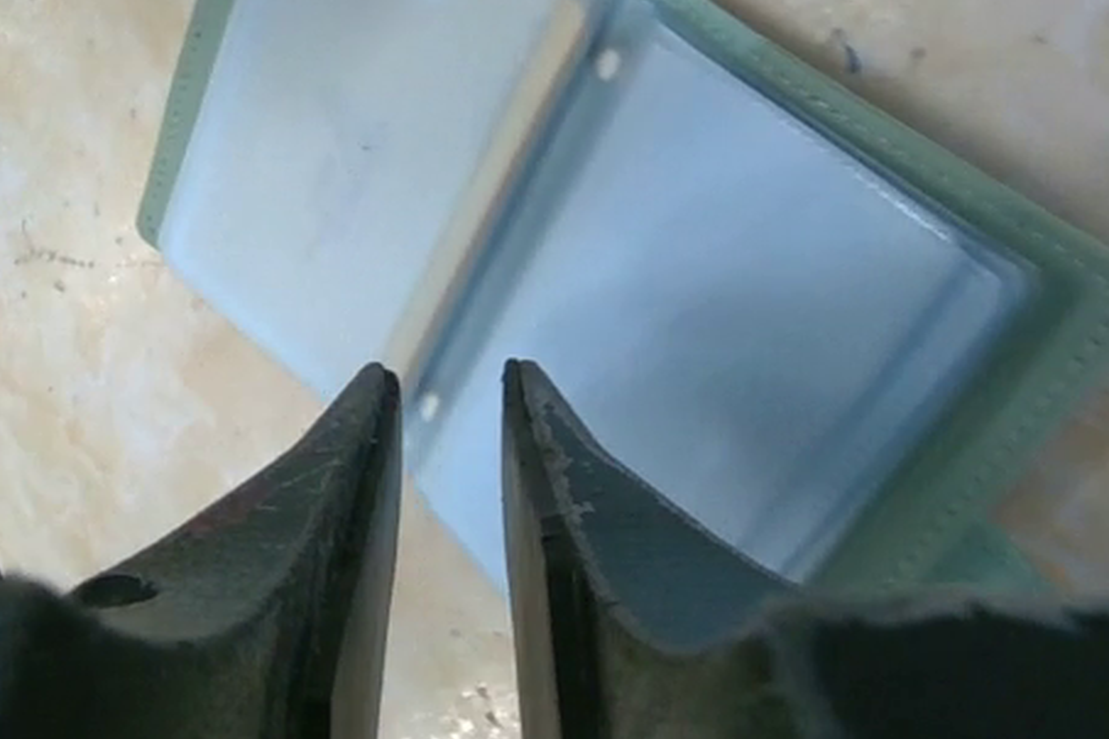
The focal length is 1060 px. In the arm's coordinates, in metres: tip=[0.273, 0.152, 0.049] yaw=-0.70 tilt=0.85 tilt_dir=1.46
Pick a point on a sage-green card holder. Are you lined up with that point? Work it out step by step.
Sage-green card holder: at (503, 162)
Spot straight below the gripper: (553, 331)
Error right in the picture ≈ -0.009 m
Error up in the picture ≈ 0.028 m
Picture right, in the arm's axes = (cos(yaw), sin(yaw)) = (cos(-0.70), sin(-0.70)) = (0.765, -0.644)
Picture up, in the arm's axes = (-sin(yaw), cos(yaw)) = (0.644, 0.765)
Move = error right × picture right + error up × picture up = -0.009 × (0.765, -0.644) + 0.028 × (0.644, 0.765) = (0.011, 0.027) m
Target = tip + move = (0.273, 0.152) + (0.011, 0.027) = (0.284, 0.179) m
Distance to move = √(0.011² + 0.027²) = 0.029 m
Lined up (within 0.02 m)? 0.029 ≥ 0.02, so no
